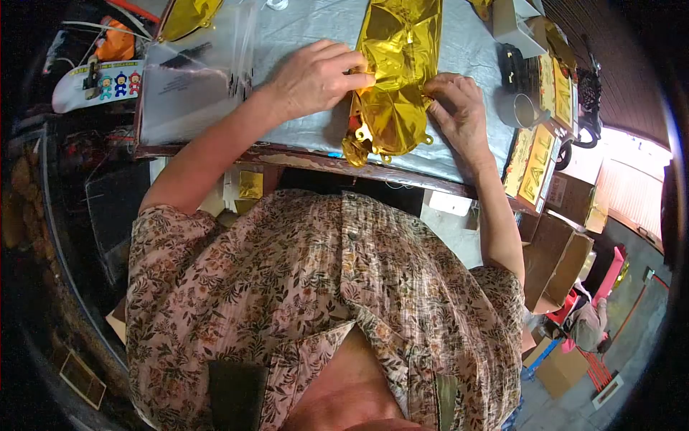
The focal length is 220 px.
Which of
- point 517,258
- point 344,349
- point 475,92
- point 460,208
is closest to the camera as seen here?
point 344,349

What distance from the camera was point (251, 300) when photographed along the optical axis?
7.14 inches

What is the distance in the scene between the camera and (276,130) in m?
0.297

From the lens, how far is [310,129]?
0.303 m

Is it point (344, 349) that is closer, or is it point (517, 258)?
point (344, 349)

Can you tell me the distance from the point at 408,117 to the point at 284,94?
0.172 meters

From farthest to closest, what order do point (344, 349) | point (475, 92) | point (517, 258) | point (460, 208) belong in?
point (460, 208), point (517, 258), point (475, 92), point (344, 349)

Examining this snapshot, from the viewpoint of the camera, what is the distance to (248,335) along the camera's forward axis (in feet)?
0.507

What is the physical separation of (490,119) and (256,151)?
0.404 metres

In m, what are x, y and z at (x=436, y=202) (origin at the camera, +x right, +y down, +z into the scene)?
(0.445, -0.056, 0.949)

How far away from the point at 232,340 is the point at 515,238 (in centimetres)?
40.0

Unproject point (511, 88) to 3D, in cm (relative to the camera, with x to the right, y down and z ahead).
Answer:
(33.4, -24.5, 27.8)

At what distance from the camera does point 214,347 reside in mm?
136

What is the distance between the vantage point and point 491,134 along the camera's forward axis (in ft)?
1.028

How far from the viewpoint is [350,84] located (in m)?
0.233

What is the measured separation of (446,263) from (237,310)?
27.9cm

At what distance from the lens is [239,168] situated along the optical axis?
0.890m

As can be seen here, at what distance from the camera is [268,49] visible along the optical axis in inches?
10.12

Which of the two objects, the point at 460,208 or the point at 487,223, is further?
the point at 460,208

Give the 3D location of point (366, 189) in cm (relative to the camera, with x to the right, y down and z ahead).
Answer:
(6.4, -6.1, 52.7)

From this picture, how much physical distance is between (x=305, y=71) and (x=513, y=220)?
0.371 m

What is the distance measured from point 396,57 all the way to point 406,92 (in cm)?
6.0

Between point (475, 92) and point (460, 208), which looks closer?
point (475, 92)
